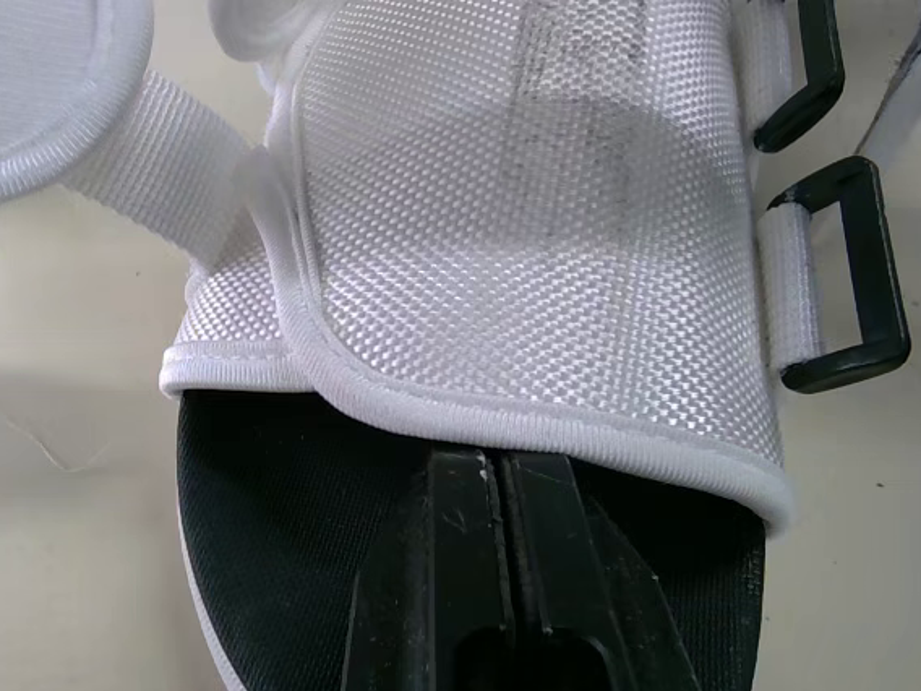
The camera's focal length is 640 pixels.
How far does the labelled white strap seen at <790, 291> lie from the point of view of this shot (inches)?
4 in
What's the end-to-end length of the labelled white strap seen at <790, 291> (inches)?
1 in
